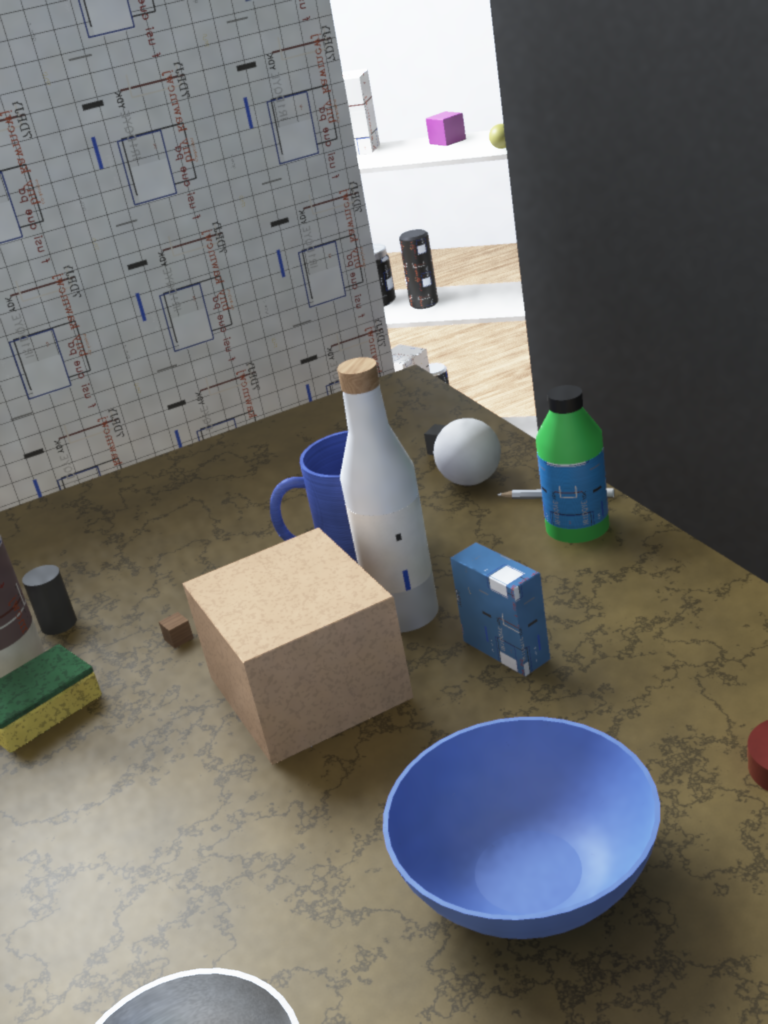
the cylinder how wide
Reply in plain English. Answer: Width-wise, the cylinder comes in at 3.2 centimetres.
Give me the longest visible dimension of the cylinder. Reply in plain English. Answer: Measured along its longest side, the cylinder is about 6.4 centimetres.
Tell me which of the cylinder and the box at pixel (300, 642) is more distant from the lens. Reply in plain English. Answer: Measured from the camera, the farther of the cylinder and the box at pixel (300, 642) is the cylinder.
